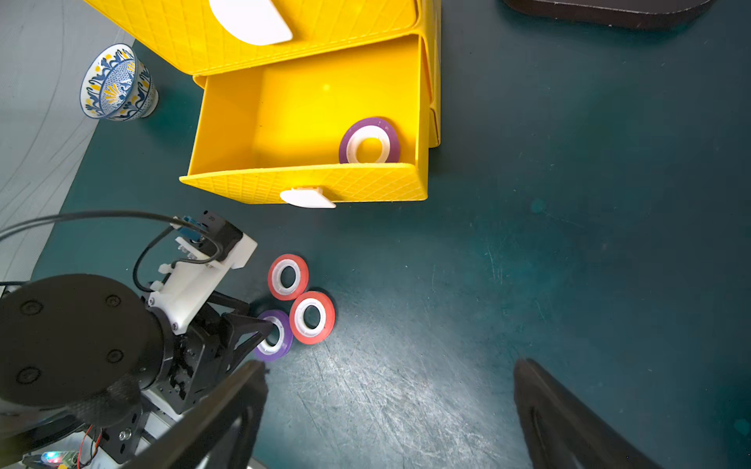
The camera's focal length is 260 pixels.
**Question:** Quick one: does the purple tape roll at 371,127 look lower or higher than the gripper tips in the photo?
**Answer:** higher

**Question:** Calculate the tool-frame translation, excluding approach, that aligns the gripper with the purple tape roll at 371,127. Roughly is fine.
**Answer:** left by 11 mm; up by 59 mm

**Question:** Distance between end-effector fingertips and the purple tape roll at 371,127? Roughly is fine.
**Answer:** around 190 mm

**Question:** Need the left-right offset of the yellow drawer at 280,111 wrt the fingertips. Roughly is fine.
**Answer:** left by 106 mm

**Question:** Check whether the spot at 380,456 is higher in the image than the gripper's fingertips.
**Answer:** no

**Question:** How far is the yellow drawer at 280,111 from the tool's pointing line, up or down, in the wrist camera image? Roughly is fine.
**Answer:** up by 69 mm

